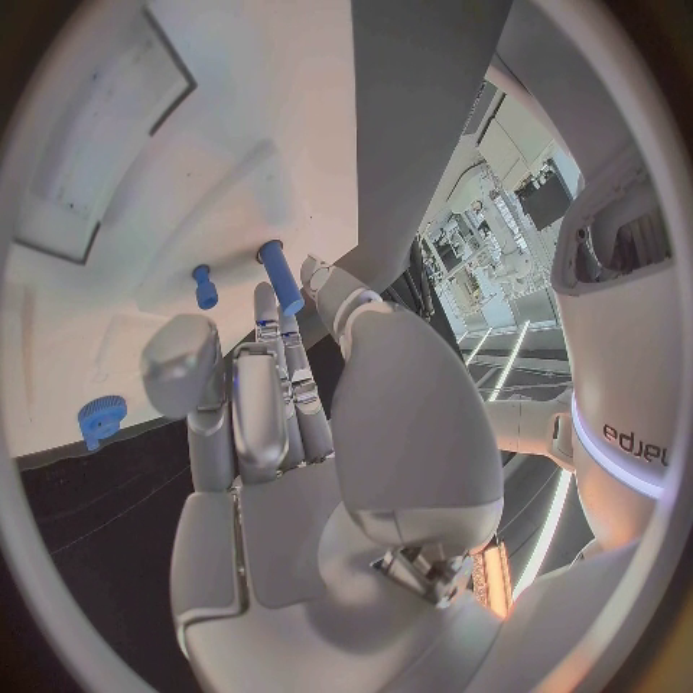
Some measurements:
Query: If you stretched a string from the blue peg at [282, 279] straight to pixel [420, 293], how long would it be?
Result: Approximately 601 millimetres.
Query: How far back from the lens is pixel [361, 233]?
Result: Approximately 212 millimetres.
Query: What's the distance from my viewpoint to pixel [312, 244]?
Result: Approximately 170 millimetres.
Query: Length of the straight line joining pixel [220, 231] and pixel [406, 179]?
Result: Approximately 181 millimetres.
